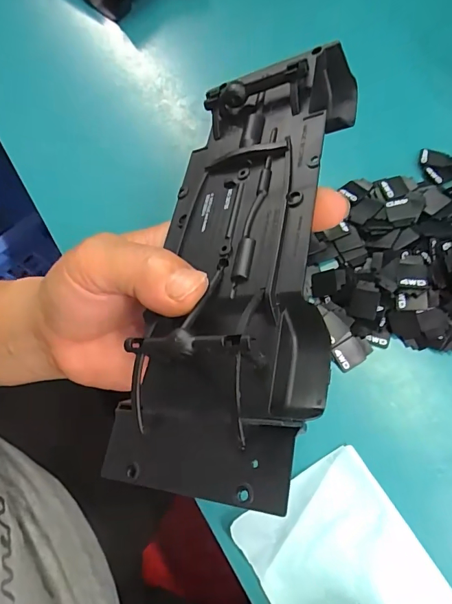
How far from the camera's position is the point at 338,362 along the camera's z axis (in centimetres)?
22.0

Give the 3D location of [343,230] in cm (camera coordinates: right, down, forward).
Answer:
(6.5, -4.0, 23.9)

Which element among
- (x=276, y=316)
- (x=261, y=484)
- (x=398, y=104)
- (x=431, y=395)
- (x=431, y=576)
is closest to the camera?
(x=261, y=484)

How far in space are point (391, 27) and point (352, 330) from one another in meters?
0.283

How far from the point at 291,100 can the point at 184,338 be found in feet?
0.391

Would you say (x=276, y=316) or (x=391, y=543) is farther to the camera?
(x=391, y=543)

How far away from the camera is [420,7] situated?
1.124 feet

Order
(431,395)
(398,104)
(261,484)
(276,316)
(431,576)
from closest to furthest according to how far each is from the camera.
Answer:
1. (261,484)
2. (276,316)
3. (431,576)
4. (431,395)
5. (398,104)

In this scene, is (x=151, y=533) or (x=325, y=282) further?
(x=151, y=533)

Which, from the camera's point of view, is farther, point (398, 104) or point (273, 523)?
point (398, 104)

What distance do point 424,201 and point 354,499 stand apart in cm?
15.7

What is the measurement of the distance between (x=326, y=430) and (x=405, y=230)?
0.370 ft

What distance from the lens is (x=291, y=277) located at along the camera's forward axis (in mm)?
147

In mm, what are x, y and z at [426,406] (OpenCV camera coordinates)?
(99, 51, 211)

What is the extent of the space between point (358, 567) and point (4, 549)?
161 millimetres

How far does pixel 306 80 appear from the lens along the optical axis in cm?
18.9

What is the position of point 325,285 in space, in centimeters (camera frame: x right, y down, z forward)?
(5.3, -0.9, 22.8)

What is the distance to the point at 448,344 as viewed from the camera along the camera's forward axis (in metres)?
0.214

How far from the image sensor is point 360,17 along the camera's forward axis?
0.341 meters

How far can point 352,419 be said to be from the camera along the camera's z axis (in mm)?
212

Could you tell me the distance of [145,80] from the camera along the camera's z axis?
1.296 feet

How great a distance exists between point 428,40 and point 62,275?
0.368 m

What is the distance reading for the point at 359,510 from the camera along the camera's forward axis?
197mm
